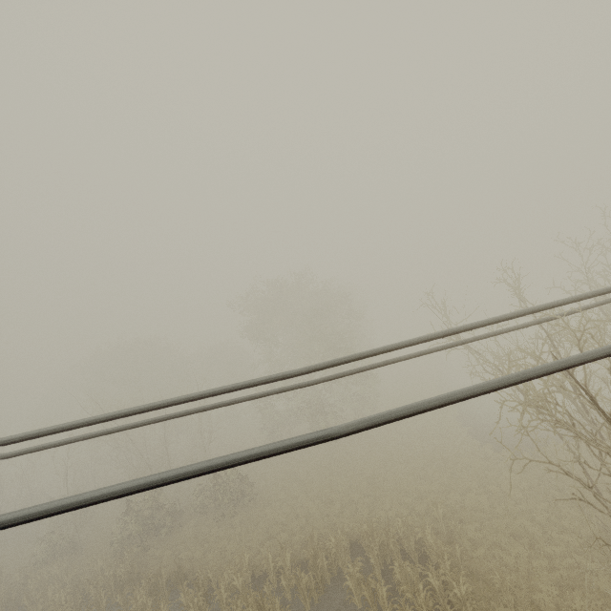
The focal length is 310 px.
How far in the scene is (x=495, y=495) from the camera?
1688 centimetres

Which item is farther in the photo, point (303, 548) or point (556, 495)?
point (303, 548)

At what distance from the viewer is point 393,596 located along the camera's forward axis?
1299 centimetres

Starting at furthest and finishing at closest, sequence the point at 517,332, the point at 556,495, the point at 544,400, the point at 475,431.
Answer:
the point at 517,332 → the point at 475,431 → the point at 556,495 → the point at 544,400

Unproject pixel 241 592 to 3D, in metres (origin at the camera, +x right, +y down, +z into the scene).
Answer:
(-3.12, 13.90, 14.80)

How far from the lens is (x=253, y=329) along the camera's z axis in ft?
112

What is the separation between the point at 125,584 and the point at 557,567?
22.1 m

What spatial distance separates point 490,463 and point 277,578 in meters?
14.3

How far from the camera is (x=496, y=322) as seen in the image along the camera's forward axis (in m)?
3.43

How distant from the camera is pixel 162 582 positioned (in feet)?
53.9

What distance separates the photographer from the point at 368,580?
12414mm

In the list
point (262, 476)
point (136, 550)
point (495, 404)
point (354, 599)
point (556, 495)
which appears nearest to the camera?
point (354, 599)

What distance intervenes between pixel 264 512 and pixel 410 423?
15942 millimetres

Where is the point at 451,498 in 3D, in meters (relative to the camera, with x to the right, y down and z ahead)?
(8.27, 10.99, 17.36)

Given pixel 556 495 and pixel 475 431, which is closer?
pixel 556 495

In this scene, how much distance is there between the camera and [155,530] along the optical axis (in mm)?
22797

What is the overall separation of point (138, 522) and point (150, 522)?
33.9 inches

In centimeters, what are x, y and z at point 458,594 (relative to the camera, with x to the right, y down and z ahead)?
(560, 1056, 1117)

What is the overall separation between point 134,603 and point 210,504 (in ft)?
27.2

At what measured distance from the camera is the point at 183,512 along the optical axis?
23.7 meters

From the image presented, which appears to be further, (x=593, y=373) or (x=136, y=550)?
(x=136, y=550)

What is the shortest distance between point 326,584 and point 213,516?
11812 mm
